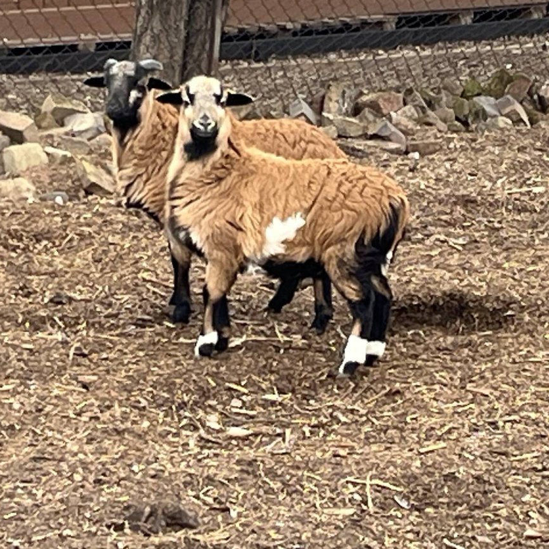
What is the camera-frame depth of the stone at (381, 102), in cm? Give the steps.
Edges: (353, 106), (404, 102)
Real size parallel to the image plane ≈ 32.0 cm
Size in the image = √((404 - 353)² + (106 - 102)²) = 51 px
Focal length ≈ 1660 px
Depth = focal length · real size / size in the image = 1660 · 32.0 / 51 = 1041.6 cm
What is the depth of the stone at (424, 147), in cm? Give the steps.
Edges: (405, 148), (442, 147)
Real size parallel to the image plane ≈ 21.1 cm
Size in the image = √((442 - 405)² + (148 - 147)²) = 37 px
Depth = focal length · real size / size in the image = 1660 · 21.1 / 37 = 946.6 cm
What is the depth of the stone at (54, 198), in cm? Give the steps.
Edges: (42, 194), (68, 201)
Real size parallel to the image plane ≈ 13.6 cm
Size in the image = √((68 - 42)² + (201 - 194)²) = 27 px
Depth = focal length · real size / size in the image = 1660 · 13.6 / 27 = 836.1 cm
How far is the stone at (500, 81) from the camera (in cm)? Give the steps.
Edges: (506, 68), (490, 96)
Real size parallel to the image plane ≈ 20.8 cm
Size in the image = √((506 - 490)² + (96 - 68)²) = 32 px
Depth = focal length · real size / size in the image = 1660 · 20.8 / 32 = 1079.0 cm
